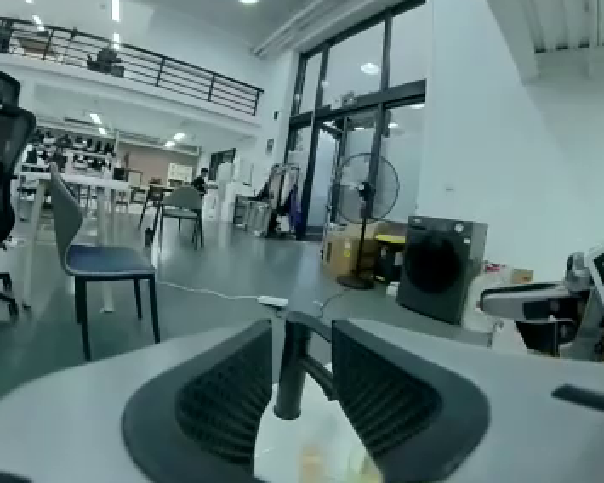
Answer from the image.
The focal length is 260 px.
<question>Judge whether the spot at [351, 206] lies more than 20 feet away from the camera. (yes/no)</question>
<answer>no</answer>
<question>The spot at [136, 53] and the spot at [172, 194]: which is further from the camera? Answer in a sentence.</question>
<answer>Of the spot at [136, 53] and the spot at [172, 194], the one farther from the camera is the spot at [136, 53].</answer>
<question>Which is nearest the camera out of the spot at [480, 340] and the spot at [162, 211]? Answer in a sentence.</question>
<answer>Depth-wise, of the spot at [480, 340] and the spot at [162, 211], the nearer is the spot at [480, 340].</answer>
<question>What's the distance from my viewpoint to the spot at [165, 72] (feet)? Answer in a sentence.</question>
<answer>The spot at [165, 72] lies at roughly 14.1 feet from the camera.</answer>
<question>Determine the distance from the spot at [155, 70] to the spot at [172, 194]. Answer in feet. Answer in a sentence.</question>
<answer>The actual distance between the spot at [155, 70] and the spot at [172, 194] is close to 12.5 feet.</answer>
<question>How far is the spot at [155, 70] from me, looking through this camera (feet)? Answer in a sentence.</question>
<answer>The distance between the camera and the spot at [155, 70] comes out to 13.8 feet.</answer>
